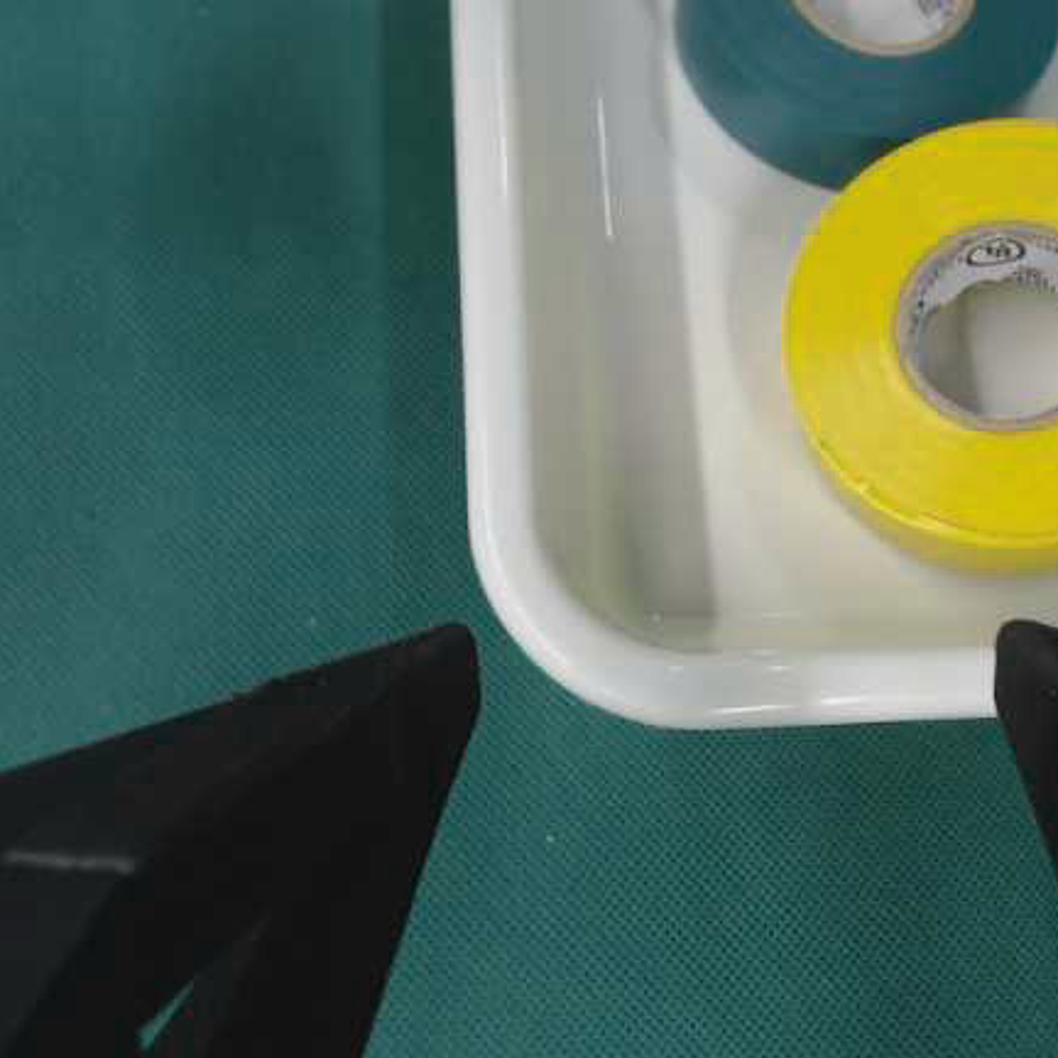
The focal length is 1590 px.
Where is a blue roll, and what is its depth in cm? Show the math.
Position in the image: (816, 99)
Edge pixels: (699, 94), (1024, 94)
Span in pixels = 1024 - 699 = 325 px
Actual span ≈ 6.1 cm
Distance = focal length * actual span / span in pixels = 1590 * 6.1 / 325 = 29.8 cm
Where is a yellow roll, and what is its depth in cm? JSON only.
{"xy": [1049, 206], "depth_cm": 27.7}
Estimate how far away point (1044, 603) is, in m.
0.285
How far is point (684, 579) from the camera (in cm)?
27.7
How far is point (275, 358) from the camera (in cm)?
28.2
